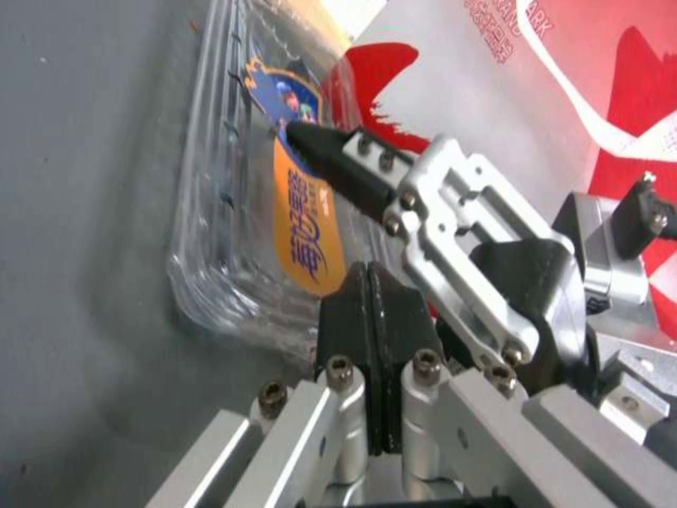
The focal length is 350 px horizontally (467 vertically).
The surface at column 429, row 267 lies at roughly 97 millimeters from the camera.
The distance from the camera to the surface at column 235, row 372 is 138 millimeters.
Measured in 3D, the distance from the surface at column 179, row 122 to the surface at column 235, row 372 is 99 millimeters.
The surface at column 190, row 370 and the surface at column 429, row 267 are 87 millimeters apart.
